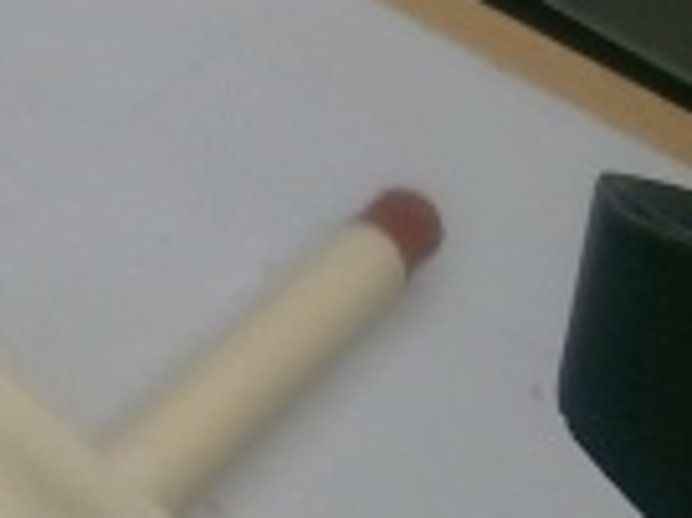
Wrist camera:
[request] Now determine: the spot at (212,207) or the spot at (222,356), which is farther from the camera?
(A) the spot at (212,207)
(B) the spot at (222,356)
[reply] A
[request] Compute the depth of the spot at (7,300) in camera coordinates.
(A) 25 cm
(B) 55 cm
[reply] A
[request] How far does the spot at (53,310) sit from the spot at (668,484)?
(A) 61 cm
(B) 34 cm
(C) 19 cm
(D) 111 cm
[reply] C
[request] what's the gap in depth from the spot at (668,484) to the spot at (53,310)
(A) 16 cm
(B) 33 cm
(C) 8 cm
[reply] A
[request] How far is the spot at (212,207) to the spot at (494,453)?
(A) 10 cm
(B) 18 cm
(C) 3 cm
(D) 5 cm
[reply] A
